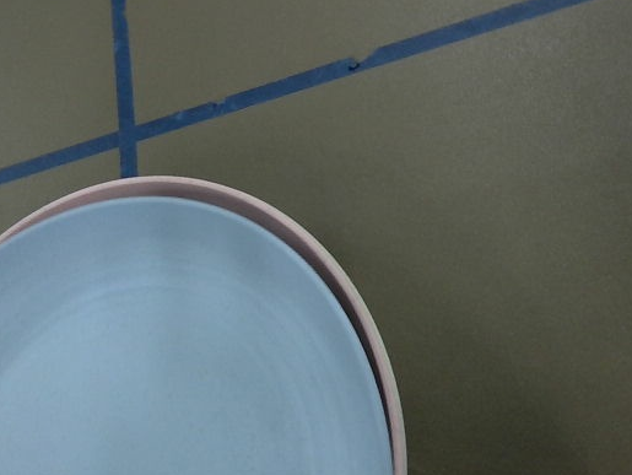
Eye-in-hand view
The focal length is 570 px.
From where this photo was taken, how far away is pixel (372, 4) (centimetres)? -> 29 centimetres
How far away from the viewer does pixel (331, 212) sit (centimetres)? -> 26 centimetres
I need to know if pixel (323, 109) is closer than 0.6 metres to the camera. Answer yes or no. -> yes
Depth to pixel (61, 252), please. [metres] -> 0.23 metres
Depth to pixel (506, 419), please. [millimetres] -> 218 millimetres
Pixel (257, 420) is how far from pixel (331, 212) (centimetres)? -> 10 centimetres
